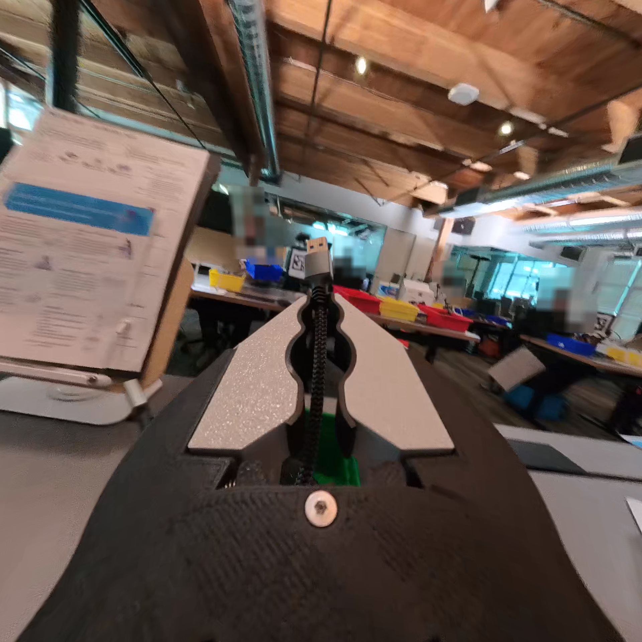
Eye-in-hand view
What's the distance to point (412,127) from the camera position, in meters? 3.930
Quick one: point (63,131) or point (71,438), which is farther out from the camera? point (63,131)
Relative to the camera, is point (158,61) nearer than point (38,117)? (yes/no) No
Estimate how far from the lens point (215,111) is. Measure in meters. 3.458
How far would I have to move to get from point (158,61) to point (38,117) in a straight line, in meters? 5.683
